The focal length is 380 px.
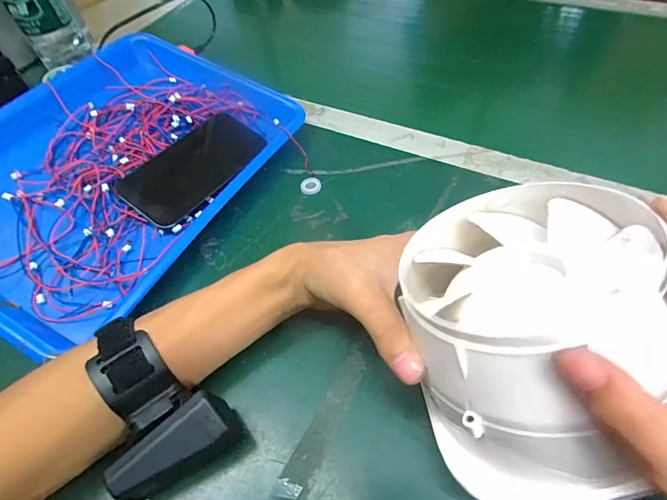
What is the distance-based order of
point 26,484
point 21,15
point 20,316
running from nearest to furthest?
point 26,484 < point 20,316 < point 21,15

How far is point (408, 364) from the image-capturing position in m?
0.188

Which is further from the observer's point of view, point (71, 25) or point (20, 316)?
point (71, 25)

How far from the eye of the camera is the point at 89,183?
14.22 inches

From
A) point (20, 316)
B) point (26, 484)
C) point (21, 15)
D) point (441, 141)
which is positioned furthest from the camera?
point (21, 15)

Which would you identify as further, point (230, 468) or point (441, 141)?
point (441, 141)

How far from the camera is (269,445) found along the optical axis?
0.823 ft

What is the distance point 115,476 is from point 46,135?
1.139ft

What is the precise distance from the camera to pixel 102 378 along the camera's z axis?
0.708 ft

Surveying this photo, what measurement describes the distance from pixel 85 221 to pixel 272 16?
2.543 feet

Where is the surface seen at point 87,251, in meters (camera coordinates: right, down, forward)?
(-0.216, 0.002, 0.335)

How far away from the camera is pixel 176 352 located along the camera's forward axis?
231 mm

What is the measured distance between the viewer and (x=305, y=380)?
0.895 feet

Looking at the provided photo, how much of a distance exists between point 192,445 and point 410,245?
16.8cm

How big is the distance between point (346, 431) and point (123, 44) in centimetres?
48.5

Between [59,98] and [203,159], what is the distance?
164mm

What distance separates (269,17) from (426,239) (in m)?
0.899

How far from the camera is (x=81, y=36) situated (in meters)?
0.511

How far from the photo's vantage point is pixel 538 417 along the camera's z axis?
15.2 cm

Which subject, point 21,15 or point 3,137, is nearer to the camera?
point 3,137

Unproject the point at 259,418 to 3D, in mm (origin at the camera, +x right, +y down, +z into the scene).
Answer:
(-50, 115, 261)

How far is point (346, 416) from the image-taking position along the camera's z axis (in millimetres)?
257

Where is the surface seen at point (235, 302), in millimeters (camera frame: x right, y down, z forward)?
(-63, 34, 248)
